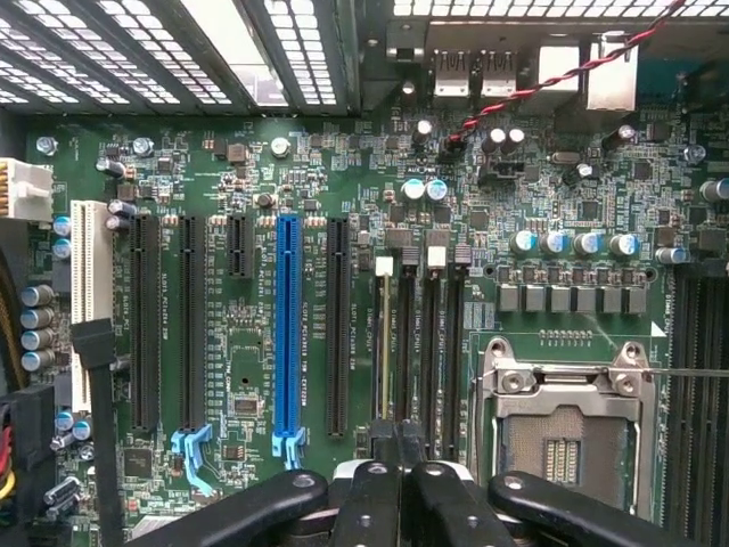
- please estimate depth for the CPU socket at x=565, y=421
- 186 mm.
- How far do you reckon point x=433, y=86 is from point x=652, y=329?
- 135 mm.
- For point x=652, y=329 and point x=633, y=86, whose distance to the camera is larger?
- Point x=652, y=329.
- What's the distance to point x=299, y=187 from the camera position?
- 189 mm.
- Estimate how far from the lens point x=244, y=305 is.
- 192 mm.
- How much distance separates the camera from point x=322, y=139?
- 188 mm.
